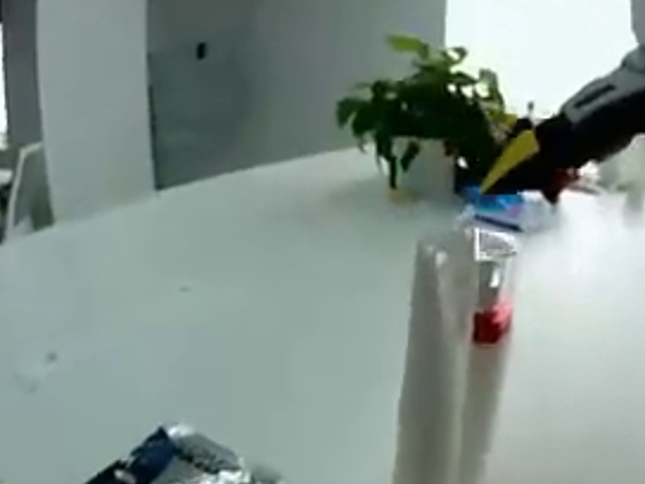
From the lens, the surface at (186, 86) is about 3.38 meters away.
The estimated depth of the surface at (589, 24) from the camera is 2.01 meters.
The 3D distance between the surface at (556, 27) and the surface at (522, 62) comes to 0.26 meters.
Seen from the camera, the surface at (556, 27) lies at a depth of 2.11 meters.
